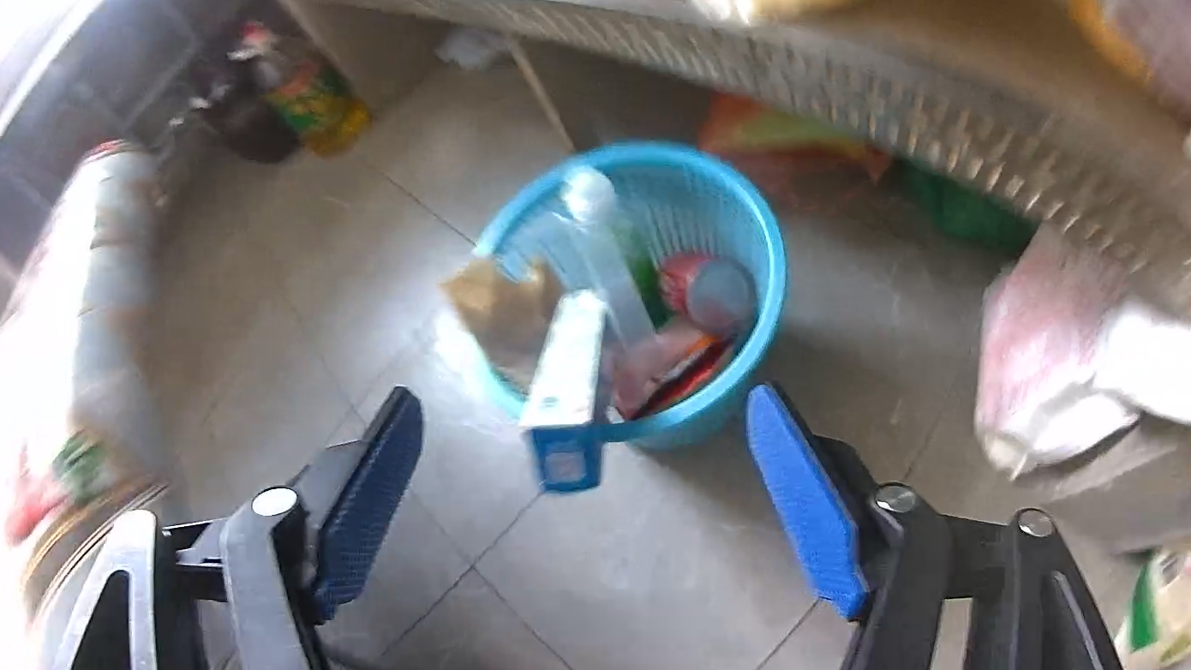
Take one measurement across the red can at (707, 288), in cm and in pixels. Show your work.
Real size ~ 6.2 cm
Edge pixels: (692, 321), (723, 258)
Size in pixels = sqrt((723 - 692)**2 + (321 - 258)**2) = 70 px
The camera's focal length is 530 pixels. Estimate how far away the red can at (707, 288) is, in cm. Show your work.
Distance from the camera = focal length * real size / size in pixels = 530 * 6.2 / 70 = 46.9 cm
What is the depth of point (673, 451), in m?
0.522
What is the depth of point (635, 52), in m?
0.373
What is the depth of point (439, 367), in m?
0.674
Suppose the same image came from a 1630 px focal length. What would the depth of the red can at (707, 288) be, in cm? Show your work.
Distance from the camera = focal length * real size / size in pixels = 1630 * 6.2 / 70 = 144.4 cm
